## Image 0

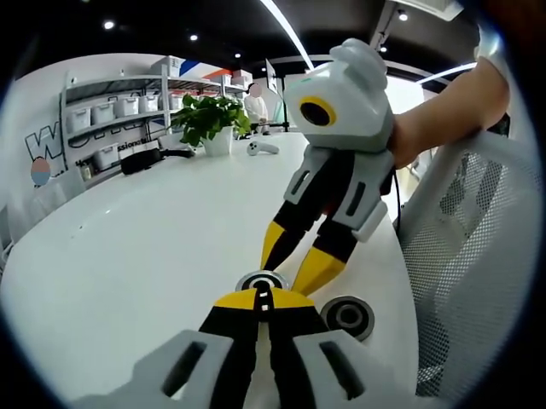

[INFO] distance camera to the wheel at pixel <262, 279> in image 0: 13.2 cm.
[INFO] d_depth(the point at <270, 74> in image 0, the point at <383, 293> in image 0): 155.2 cm.
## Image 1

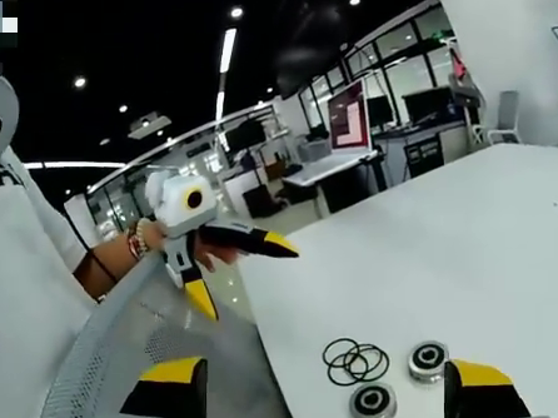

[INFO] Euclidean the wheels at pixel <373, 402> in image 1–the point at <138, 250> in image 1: 34.8 cm.
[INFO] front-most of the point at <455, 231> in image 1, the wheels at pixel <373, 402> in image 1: The wheels at pixel <373, 402> in image 1.
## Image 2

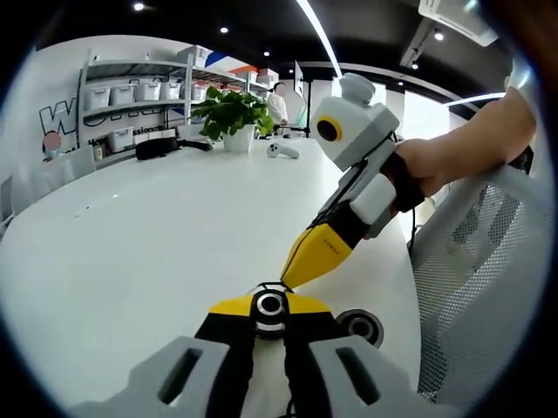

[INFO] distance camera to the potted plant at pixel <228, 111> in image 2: 65.4 cm.
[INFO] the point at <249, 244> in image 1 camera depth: 33.5 cm.
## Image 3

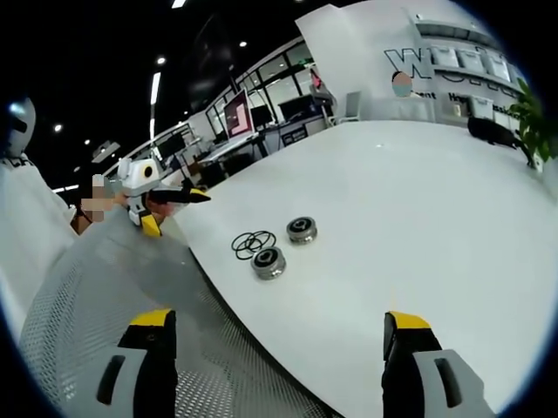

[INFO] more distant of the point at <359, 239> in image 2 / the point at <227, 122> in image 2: The point at <227, 122> in image 2.
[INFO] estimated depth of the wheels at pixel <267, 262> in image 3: 21.1 cm.
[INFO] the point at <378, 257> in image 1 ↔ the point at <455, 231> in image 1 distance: 15.1 cm.
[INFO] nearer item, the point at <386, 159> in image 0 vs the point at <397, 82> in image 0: The point at <386, 159> in image 0.
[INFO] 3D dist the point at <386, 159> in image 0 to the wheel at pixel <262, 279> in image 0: 12.9 cm.
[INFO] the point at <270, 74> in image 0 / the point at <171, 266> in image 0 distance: 220.9 cm.
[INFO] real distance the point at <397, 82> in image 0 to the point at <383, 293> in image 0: 643.5 cm.
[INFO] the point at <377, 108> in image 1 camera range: 254.0 cm.
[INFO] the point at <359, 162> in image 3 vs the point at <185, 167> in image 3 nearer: The point at <359, 162> in image 3.
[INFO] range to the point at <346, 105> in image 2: 12.8 cm.
